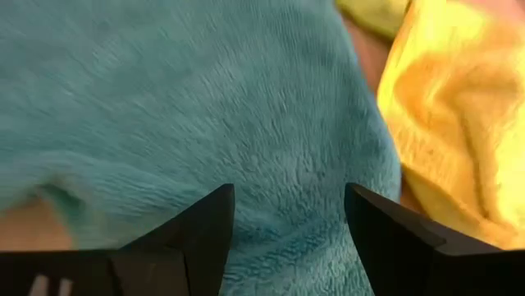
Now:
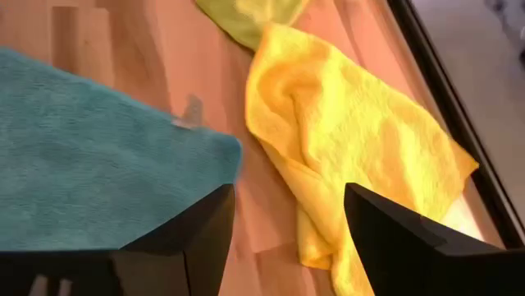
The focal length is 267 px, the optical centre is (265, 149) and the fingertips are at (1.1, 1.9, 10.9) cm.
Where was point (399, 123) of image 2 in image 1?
out of view
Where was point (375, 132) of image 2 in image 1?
out of view
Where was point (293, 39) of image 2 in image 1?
[454, 17]
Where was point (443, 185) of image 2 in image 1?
out of view
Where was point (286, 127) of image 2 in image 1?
[452, 156]
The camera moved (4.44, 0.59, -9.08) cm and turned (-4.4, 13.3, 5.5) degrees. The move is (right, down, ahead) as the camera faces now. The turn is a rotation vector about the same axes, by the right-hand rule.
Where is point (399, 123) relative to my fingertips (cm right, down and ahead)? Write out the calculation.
Match in image 1: out of view, so can't triangulate
Depth ≈ 29.4 cm
Right of the camera ≈ 14.9 cm
Down from the camera ≈ -2.8 cm
Offset = (right, down, depth) − fingertips = (14.9, -2.8, 29.4) − (1.1, 1.9, 10.9) = (13.8, -4.7, 18.5) cm
Would closing now pinch that exact spot? no
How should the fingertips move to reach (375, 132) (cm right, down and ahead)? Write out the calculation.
Match in image 1: out of view, so can't triangulate
Depth ≈ 28.4 cm
Right of the camera = (x − centre x) × depth / focal length = (375 − 265) × 28.4 / 267 = 11.7 cm
Down from the camera = (y − centre y) × depth / focal length = (132 − 149) × 28.4 / 267 = -1.8 cm
Offset = (right, down, depth) − fingertips = (11.7, -1.8, 28.4) − (1.1, 1.9, 10.9) = (10.6, -3.7, 17.5) cm
Would closing now pinch that exact spot? no
